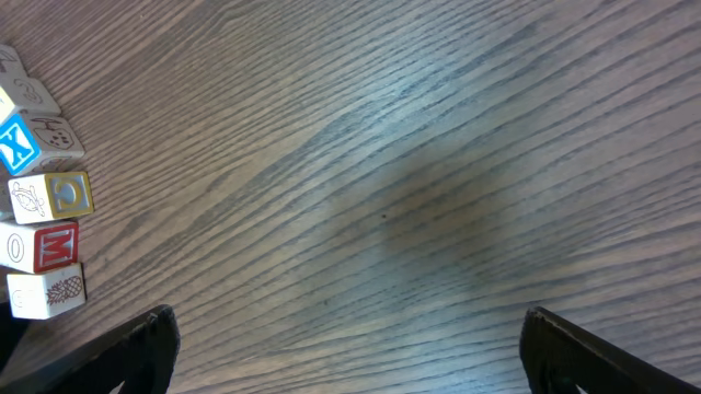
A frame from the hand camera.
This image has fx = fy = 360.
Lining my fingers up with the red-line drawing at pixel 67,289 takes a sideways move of 197 mm to the left.
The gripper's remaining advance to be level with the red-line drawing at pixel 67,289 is 124 mm.
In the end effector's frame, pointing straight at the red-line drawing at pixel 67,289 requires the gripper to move down.
